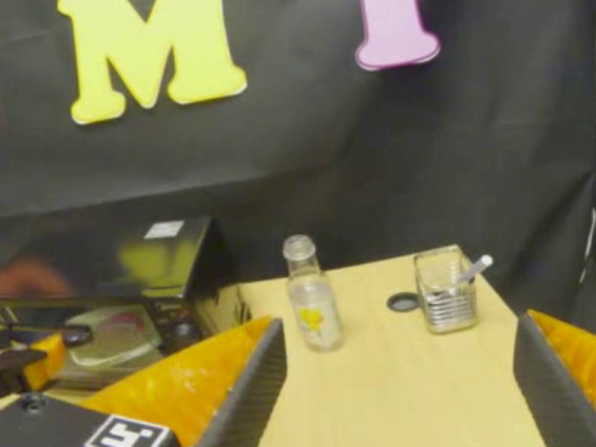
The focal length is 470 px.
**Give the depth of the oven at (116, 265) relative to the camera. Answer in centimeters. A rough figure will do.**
56 cm

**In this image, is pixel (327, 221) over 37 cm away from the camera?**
yes

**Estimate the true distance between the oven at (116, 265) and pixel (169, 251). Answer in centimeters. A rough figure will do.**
8 cm

